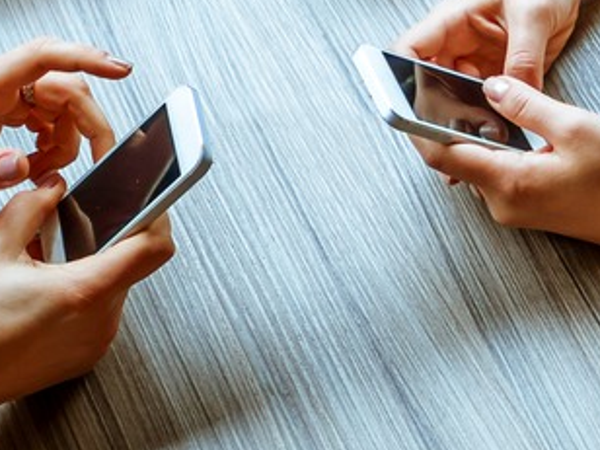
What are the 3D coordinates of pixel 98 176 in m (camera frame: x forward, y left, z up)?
(0.85, 0.13, 0.03)

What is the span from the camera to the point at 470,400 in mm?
797

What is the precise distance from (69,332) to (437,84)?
11.0 inches

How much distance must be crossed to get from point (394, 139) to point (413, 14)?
100mm

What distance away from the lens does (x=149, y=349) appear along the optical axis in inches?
33.5

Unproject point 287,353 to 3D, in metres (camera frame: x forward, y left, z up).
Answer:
(0.83, 0.01, -0.08)

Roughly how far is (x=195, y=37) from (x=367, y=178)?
167 mm

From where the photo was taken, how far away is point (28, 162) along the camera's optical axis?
0.88 metres

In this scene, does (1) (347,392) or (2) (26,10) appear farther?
(2) (26,10)

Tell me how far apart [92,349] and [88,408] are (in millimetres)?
39

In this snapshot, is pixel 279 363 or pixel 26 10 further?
pixel 26 10

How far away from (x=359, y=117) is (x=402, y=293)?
5.2 inches

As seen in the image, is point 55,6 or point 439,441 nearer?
point 439,441

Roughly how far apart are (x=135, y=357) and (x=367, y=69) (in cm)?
24

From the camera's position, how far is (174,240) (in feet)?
2.86

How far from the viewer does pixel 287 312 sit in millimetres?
840

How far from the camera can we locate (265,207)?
873 mm

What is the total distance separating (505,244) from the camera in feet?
2.79

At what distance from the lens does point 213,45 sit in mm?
930

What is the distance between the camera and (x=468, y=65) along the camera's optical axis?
92 centimetres

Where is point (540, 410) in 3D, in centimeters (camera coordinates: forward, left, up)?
(79, -14, -11)
